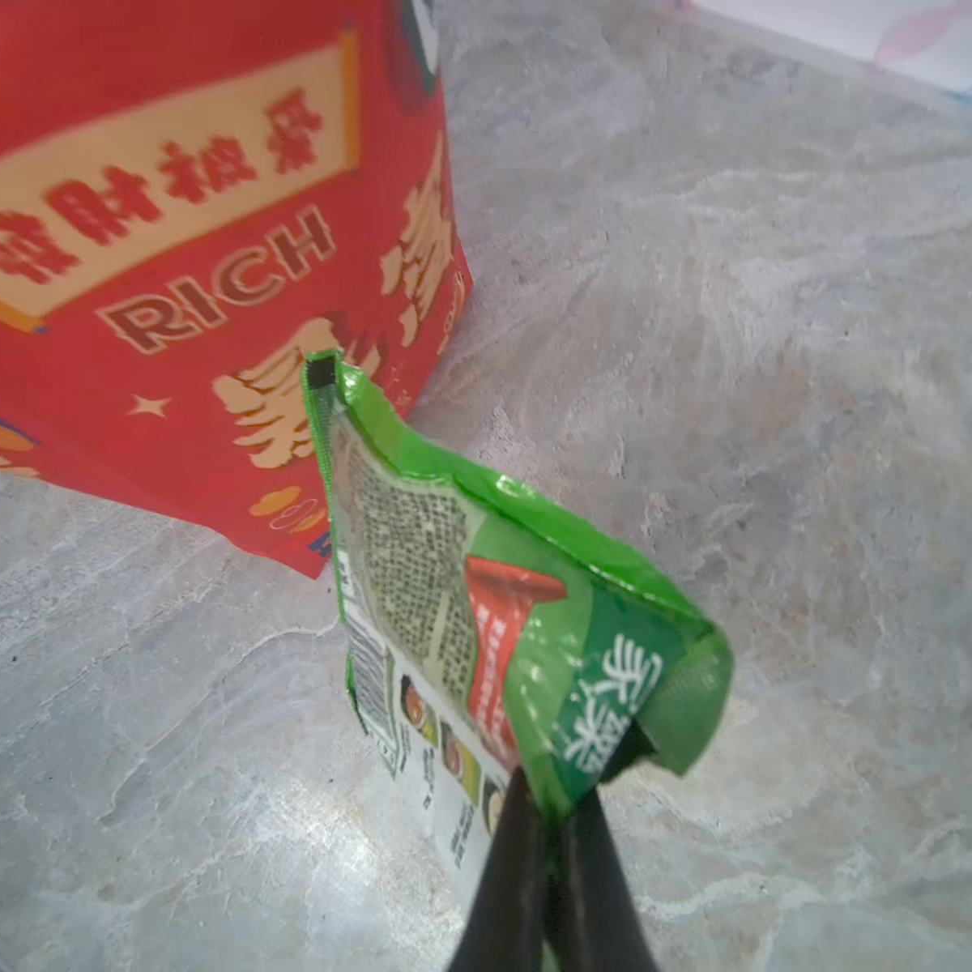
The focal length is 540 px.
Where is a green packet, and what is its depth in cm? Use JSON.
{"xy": [535, 656], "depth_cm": 8.7}
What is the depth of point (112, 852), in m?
0.292
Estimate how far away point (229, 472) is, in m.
0.205
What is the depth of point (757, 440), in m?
0.326
